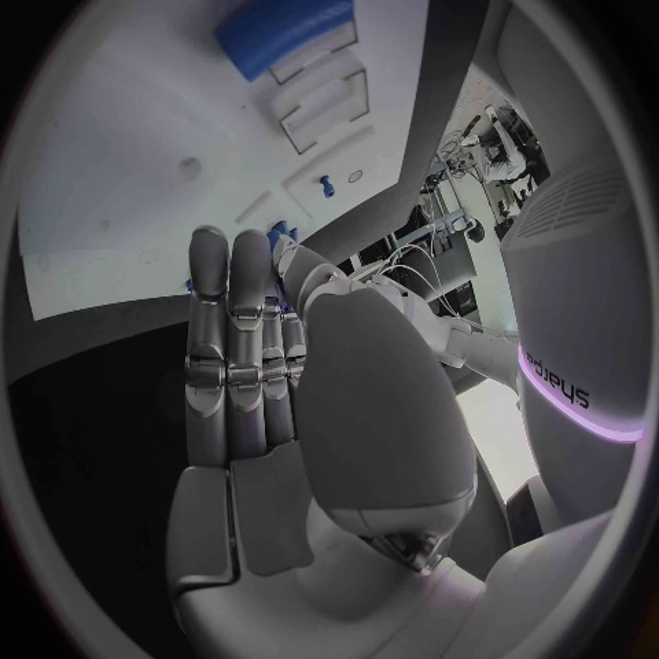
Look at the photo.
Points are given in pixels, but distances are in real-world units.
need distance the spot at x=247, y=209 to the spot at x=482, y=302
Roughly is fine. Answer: That's roughly 366 centimetres.
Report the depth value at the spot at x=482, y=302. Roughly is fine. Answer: About 251 centimetres.
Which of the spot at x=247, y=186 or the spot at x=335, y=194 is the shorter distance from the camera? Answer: The spot at x=247, y=186 sits closer.
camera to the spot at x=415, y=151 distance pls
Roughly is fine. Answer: It's 21 centimetres away.
